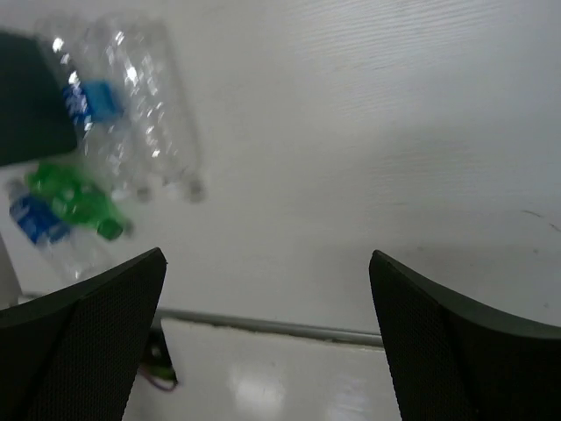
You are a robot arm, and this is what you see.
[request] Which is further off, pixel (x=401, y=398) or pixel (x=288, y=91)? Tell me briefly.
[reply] Pixel (x=288, y=91) is further away.
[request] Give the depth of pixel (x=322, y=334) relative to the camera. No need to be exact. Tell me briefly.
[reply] Maybe 44 centimetres.
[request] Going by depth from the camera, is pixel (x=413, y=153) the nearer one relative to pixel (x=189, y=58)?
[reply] Yes
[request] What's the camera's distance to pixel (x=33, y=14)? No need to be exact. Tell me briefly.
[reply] About 47 centimetres.
